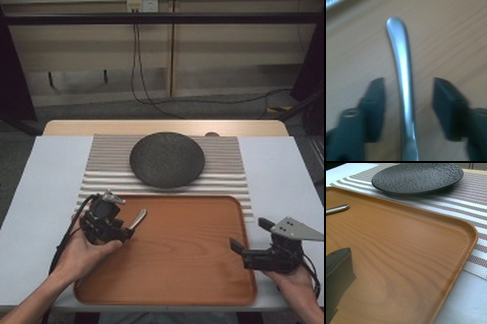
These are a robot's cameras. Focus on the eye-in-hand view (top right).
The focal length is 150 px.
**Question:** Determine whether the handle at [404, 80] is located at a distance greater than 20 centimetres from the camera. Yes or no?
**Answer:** No.

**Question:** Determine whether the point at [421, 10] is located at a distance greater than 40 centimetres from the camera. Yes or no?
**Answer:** No.

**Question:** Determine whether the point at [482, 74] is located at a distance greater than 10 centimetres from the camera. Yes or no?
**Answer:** Yes.

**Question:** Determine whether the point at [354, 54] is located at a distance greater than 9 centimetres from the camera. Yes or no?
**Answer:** Yes.

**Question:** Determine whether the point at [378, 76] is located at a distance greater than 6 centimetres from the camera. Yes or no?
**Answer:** Yes.

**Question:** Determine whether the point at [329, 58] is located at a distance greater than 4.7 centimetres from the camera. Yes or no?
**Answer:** Yes.

